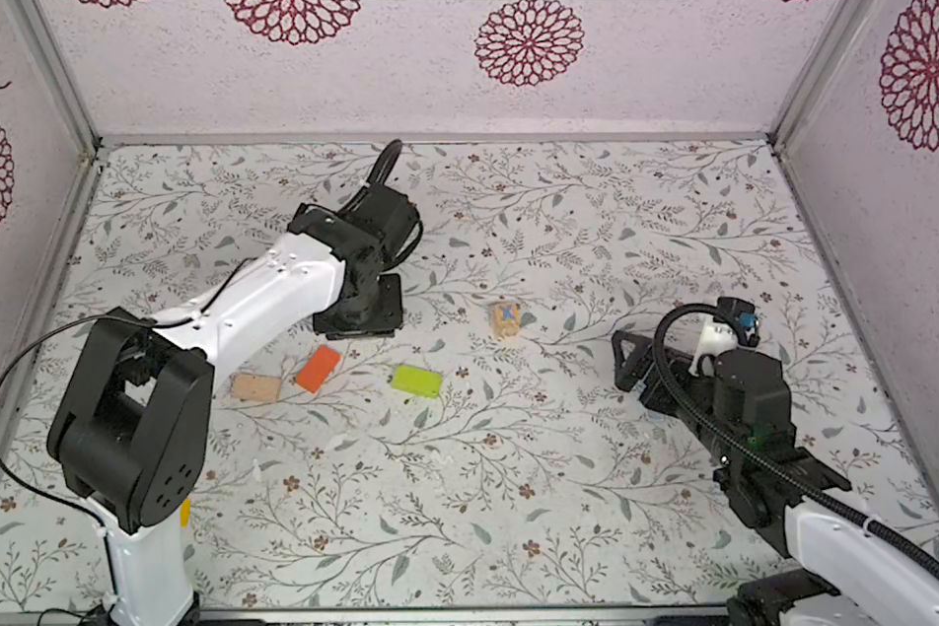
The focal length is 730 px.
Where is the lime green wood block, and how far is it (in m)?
(414, 380), 0.961 m
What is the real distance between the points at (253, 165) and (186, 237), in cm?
17.2
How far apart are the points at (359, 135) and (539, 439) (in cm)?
59.6
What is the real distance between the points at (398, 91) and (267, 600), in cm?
76.8
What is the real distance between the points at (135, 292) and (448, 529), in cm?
54.3
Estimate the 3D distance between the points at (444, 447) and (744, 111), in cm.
77.9
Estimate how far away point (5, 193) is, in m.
1.045
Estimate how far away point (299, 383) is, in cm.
95.4
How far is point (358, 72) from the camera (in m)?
1.183
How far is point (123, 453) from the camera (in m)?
0.491
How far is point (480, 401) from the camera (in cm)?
94.4
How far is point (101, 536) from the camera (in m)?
0.535
